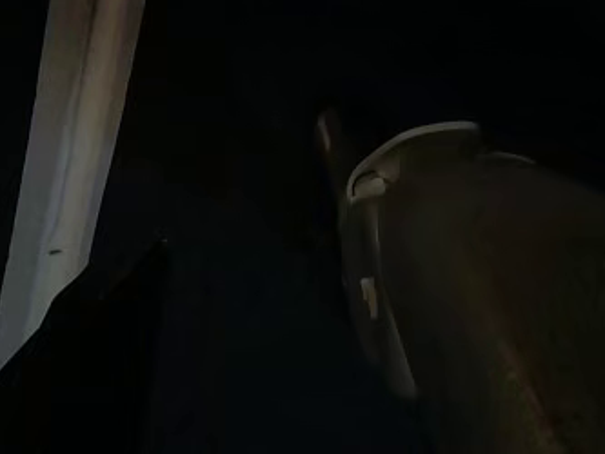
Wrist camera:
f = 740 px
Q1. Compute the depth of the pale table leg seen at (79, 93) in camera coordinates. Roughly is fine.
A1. roughly 53 cm

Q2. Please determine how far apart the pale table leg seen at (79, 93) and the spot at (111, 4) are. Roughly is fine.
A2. roughly 7 cm

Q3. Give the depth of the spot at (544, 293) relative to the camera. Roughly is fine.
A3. roughly 13 cm

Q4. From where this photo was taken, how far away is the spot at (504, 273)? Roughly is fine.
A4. roughly 14 cm

